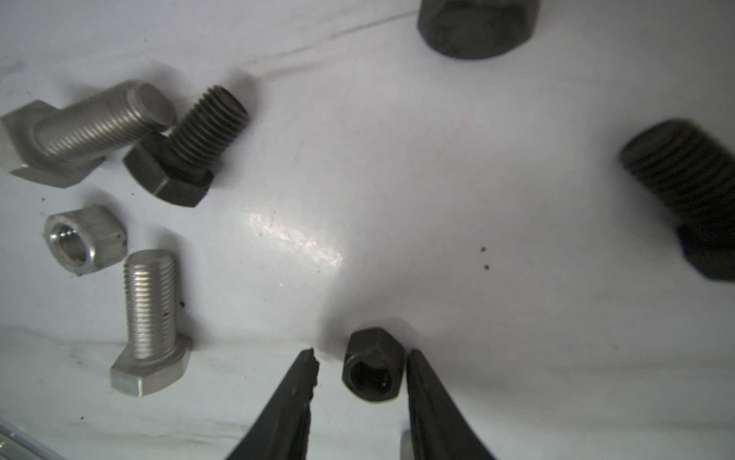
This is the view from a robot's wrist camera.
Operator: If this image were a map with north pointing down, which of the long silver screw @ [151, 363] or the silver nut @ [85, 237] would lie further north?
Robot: the long silver screw
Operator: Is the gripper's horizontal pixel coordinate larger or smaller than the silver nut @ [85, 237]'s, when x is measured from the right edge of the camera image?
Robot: smaller
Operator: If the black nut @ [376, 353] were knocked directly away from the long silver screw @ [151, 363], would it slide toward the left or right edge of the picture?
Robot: right
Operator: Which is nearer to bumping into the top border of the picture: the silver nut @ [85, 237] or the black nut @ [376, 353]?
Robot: the silver nut
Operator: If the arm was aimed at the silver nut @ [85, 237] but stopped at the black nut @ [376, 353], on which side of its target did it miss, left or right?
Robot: right
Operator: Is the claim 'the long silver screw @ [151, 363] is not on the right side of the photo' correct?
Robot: yes
